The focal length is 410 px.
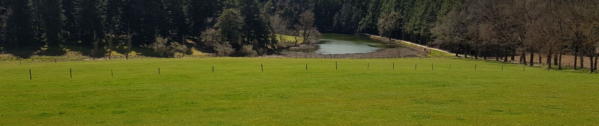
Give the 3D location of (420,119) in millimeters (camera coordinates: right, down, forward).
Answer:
(7508, 3523, 25406)

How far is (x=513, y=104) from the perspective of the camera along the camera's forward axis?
2956 cm

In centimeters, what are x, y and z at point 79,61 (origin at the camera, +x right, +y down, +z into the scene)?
(-3568, -28, 6631)

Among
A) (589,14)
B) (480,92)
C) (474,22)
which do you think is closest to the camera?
(480,92)

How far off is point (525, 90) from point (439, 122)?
15491 millimetres

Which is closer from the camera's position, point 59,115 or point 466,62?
point 59,115

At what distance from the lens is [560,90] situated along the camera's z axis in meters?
35.2

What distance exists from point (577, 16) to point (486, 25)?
60.3 feet

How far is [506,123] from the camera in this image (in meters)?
24.1

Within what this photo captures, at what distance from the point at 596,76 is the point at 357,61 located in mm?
32235

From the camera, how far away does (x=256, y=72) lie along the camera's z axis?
48.7 m

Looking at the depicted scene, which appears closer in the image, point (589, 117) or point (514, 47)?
point (589, 117)

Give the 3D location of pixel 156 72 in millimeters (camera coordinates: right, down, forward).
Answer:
(-17052, 1107, 48562)

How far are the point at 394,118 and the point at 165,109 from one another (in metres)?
15.8

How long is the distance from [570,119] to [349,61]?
42405 mm

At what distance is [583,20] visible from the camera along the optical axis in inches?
1944

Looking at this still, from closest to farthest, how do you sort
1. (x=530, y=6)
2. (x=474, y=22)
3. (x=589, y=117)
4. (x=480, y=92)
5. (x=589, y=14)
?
(x=589, y=117) → (x=480, y=92) → (x=589, y=14) → (x=530, y=6) → (x=474, y=22)

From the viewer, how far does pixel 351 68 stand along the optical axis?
5450 centimetres

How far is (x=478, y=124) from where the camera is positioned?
24125 mm

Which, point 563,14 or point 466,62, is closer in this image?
point 563,14

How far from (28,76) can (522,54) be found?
71805 mm

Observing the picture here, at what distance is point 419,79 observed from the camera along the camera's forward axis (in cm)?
4259

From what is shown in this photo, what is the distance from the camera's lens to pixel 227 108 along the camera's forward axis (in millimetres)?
29047
